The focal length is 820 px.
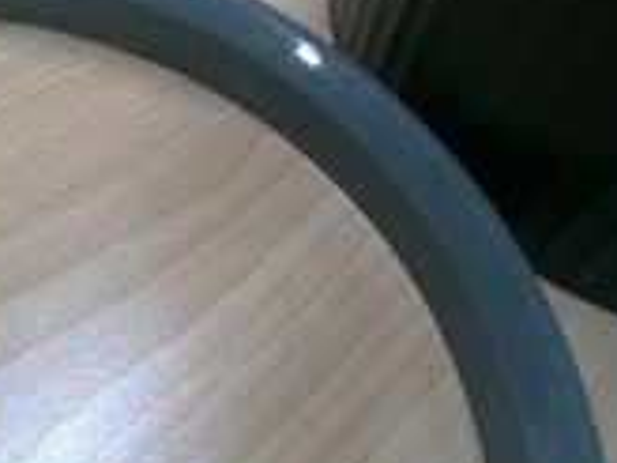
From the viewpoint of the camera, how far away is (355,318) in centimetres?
18.1

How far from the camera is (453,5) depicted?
18.3cm

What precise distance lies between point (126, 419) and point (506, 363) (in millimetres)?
77

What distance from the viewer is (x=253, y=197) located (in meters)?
0.194

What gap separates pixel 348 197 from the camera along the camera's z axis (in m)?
0.202

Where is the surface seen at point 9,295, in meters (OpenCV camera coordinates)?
(-0.061, 0.013, 0.163)

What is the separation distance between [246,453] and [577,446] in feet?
0.207

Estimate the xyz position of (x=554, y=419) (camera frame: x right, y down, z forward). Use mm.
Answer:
(47, 37, 158)

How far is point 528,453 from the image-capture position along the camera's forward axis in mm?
156

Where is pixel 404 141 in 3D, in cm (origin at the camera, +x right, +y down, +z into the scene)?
(2.2, -2.0, 19.2)

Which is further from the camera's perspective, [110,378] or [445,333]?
[445,333]

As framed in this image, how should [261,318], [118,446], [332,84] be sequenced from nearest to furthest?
[118,446], [261,318], [332,84]

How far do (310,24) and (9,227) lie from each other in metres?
0.107

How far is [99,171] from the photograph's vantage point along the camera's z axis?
0.615 ft

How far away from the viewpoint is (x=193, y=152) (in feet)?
0.649

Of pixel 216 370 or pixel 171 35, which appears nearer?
pixel 216 370

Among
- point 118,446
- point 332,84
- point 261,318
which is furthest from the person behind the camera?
point 332,84

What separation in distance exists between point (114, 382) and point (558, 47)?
4.31 inches

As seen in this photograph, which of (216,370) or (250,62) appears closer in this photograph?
(216,370)

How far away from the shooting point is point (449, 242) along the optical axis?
0.181m

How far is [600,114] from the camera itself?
168 millimetres

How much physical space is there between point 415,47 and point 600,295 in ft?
0.240
